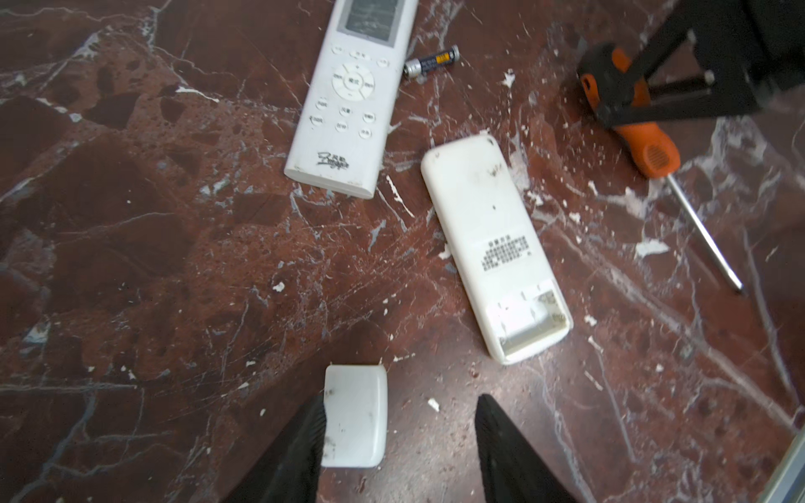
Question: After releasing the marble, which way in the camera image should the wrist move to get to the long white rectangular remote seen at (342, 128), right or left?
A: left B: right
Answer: B: right

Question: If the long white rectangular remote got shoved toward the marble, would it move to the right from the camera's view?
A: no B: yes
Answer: A: no

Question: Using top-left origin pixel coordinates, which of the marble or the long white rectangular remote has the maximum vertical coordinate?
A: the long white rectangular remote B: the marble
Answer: B: the marble

